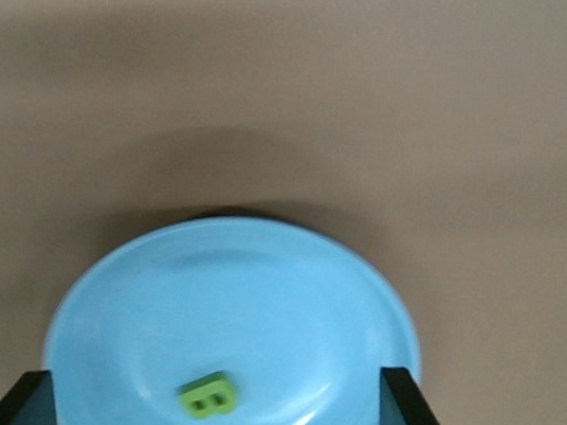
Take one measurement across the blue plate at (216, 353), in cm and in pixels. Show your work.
True size ≈ 19.5 cm
Opposite edges: (48, 367), (419, 367)
Apparent size = 419 - 48 = 371 px
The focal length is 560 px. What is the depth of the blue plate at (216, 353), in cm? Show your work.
Depth = focal length * true size / apparent size = 560 * 19.5 / 371 = 29.4 cm
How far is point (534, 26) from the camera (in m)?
0.256
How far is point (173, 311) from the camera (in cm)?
30.2
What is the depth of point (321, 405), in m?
0.324
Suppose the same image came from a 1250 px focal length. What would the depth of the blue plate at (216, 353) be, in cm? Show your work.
Depth = focal length * true size / apparent size = 1250 * 19.5 / 371 = 65.7 cm
